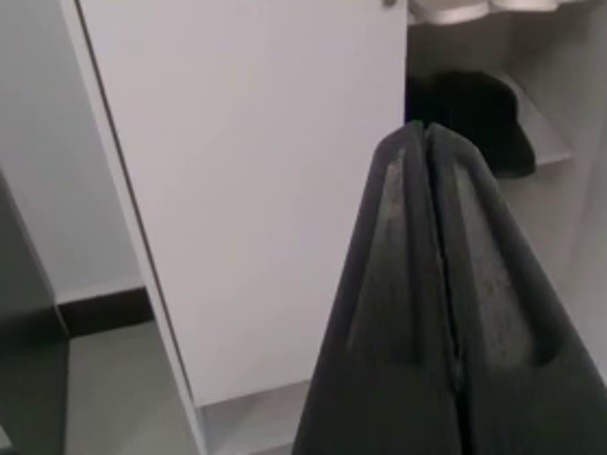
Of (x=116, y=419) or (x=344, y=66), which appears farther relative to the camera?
(x=116, y=419)

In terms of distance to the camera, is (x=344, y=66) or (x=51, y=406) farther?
(x=51, y=406)

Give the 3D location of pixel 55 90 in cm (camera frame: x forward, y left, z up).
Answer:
(84.0, 28.5, 16.0)

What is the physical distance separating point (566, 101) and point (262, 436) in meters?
0.575

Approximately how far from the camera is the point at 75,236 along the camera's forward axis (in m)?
0.987

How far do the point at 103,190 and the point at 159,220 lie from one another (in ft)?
1.061

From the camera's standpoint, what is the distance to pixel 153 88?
0.556m

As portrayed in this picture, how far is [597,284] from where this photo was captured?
822 mm

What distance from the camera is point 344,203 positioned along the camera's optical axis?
2.208ft

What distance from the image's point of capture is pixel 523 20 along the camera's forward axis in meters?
0.843

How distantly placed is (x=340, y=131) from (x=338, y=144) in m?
0.014

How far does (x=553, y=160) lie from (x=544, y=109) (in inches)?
3.30

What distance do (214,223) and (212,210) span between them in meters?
0.017

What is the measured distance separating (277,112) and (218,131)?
52mm

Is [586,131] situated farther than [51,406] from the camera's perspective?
No

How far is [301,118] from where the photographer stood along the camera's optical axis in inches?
23.69

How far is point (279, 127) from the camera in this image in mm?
603

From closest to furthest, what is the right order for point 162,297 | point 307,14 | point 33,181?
1. point 307,14
2. point 162,297
3. point 33,181

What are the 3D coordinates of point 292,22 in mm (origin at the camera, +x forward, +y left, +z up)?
(540, 7, 158)

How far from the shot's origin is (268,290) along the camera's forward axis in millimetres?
739

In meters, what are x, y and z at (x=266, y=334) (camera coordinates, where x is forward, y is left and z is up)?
(0.785, 0.037, -0.115)

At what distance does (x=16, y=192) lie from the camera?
923 mm

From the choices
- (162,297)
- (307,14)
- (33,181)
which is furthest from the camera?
(33,181)
